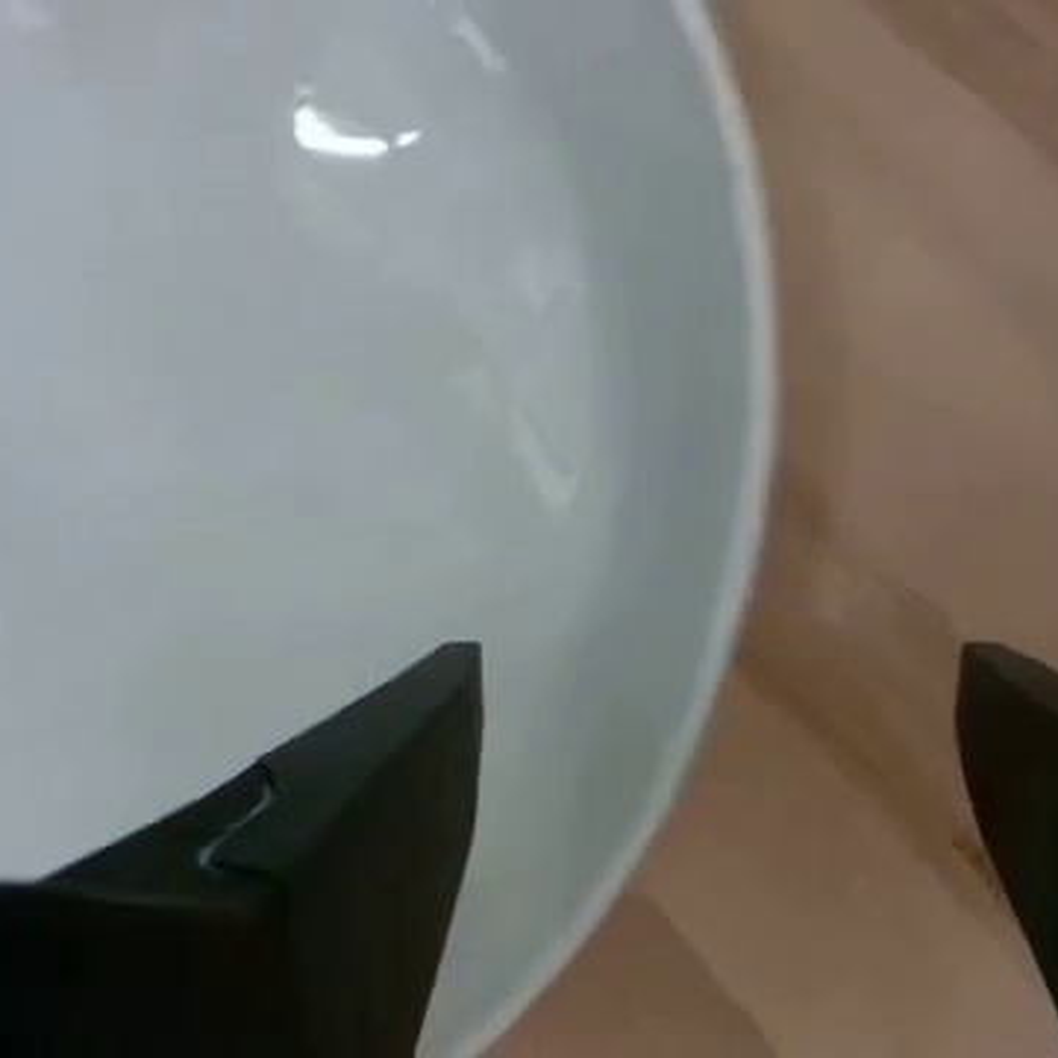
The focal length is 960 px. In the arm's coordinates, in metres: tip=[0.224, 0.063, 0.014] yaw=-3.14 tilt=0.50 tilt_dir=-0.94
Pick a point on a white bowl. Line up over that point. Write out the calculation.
White bowl: pixel (254, 386)
Spot straight below the gripper: (798, 667)
Offset right in the image ≈ -0.087 m
Offset up in the image ≈ 0.042 m
Image right, in the arm's axes = (cos(yaw), sin(yaw)) = (cos(-3.14), sin(-3.14)) = (-1.000, -0.002)
Image up, in the arm's axes = (-sin(yaw), cos(yaw)) = (0.002, -1.000)
Move = offset right × image right + offset up × image up = -0.087 × (-1.000, -0.002) + 0.042 × (0.002, -1.000) = (0.087, -0.042) m
Target = tip + move = (0.224, 0.063) + (0.087, -0.042) = (0.311, 0.021) m
Distance to move = √(0.087² + (-0.042)²) = 0.097 m
Lined up before the move (within 0.02 m)? 0.097 ≥ 0.02, so no
